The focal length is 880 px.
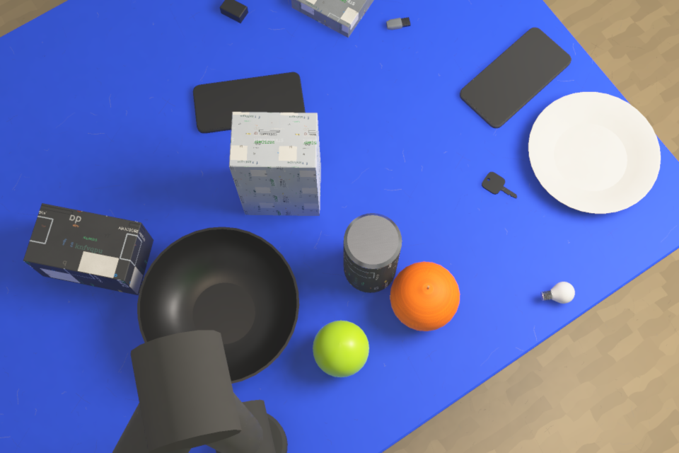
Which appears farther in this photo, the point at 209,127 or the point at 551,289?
the point at 209,127

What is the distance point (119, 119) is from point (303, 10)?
0.292m

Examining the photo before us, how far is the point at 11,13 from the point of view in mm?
2006

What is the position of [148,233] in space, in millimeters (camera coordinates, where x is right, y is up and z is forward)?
(-236, -8, 1088)

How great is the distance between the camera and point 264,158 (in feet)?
3.181

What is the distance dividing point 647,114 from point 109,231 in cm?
131.4

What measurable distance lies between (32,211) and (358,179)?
423 millimetres

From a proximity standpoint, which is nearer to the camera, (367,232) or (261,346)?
(367,232)

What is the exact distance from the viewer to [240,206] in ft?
3.710

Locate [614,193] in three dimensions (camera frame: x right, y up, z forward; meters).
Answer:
(0.352, 0.042, 1.124)

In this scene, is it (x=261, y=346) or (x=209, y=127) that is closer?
(x=261, y=346)

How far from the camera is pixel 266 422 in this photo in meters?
0.910

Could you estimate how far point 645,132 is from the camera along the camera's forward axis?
44.85 inches

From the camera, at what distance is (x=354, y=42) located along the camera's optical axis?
3.947 feet

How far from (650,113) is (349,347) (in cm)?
119.5

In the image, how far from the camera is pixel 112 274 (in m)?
1.028

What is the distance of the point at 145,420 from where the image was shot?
54.5 cm
